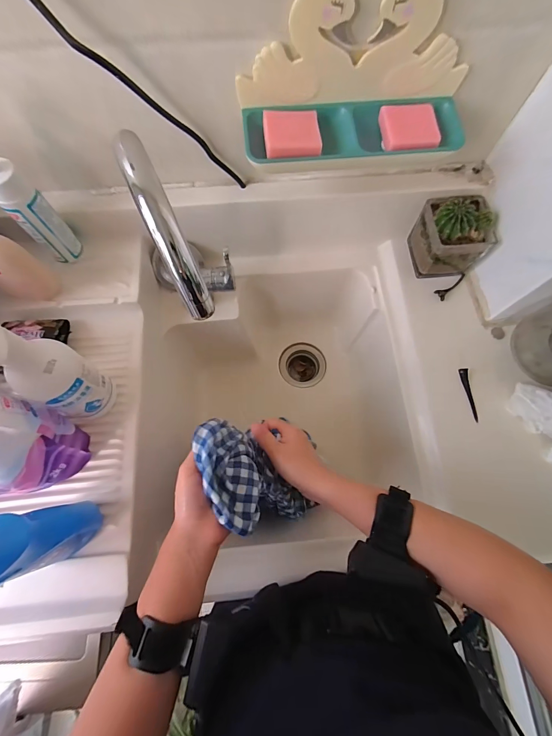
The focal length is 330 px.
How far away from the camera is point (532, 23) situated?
0.363 metres

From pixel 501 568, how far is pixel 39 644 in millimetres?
988

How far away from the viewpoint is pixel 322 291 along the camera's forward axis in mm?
697

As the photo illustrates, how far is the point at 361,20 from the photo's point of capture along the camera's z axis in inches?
13.45

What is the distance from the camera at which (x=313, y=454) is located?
0.396 m

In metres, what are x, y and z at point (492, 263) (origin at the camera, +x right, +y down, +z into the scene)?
(0.363, -0.176, 0.547)

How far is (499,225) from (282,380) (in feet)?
1.652

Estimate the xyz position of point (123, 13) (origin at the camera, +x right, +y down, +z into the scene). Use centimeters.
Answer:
(-15.1, -35.2, 32.4)

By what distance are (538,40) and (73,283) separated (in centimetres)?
69.3

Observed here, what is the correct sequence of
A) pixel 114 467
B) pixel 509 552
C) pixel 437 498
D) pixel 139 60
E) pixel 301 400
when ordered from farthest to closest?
pixel 301 400, pixel 437 498, pixel 114 467, pixel 139 60, pixel 509 552

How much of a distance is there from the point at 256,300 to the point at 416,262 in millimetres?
319

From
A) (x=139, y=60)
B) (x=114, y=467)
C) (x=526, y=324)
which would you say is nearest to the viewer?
(x=139, y=60)

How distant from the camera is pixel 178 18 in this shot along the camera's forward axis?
0.331 metres

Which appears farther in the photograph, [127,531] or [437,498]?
[437,498]

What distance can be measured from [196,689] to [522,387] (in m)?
0.561

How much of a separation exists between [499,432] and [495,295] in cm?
22.6

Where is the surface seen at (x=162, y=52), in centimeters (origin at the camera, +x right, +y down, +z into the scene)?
(-12.3, -34.0, 35.2)

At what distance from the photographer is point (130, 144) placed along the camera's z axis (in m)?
0.255

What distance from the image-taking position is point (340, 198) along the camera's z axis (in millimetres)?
567

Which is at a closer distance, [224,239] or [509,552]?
[509,552]

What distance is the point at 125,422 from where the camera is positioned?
1.524 ft

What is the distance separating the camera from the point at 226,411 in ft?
2.473

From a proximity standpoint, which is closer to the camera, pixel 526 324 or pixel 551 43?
pixel 551 43
